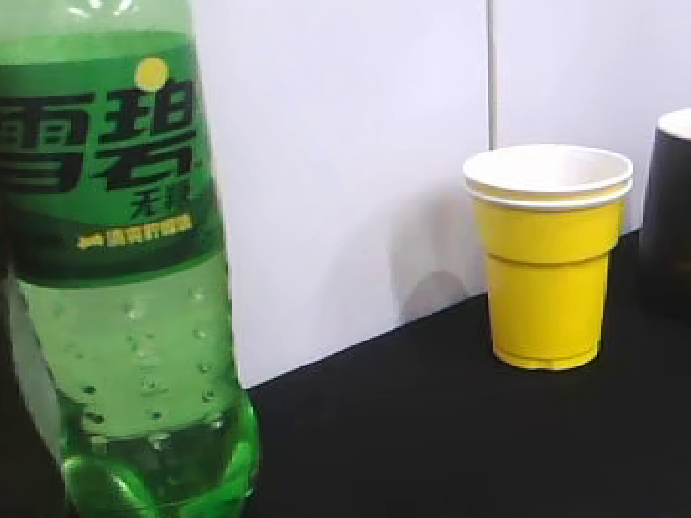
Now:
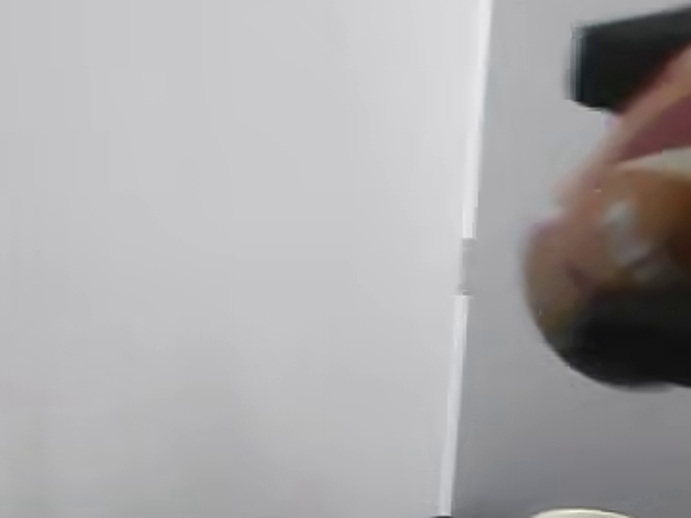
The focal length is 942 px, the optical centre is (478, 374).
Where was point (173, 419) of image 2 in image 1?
[626, 10]
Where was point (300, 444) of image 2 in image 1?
out of view
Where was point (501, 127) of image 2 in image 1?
out of view
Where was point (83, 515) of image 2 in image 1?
[562, 96]
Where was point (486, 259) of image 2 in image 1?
out of view
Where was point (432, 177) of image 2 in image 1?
out of view
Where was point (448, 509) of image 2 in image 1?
out of view
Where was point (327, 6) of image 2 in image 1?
out of view
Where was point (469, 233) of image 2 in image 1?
out of view
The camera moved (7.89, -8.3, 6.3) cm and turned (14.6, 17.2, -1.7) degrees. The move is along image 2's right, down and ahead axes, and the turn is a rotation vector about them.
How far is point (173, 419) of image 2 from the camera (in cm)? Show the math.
In image 1: (626, 10)
Lens distortion: small
With the camera's turn undone = (626, 10) rotated by (-14.6, -17.2, 1.7) degrees = (346, 268)
Shift in x = 346 - 173 = 173 px
Pixels from centre = 346 - 478 = -132 px
Depth = (focal length · move right - pixels from centre · move ahead) / shift = (942 · 7.89 - (-132) · 6.3) / 173 = (7432.38 - (-831.6)) / 173 = 8263.98 / 173 = 47.8 cm
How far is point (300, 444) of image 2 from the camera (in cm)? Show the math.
In image 1: out of view, so can't triangulate
Depth by eye ≈ 58.5 cm
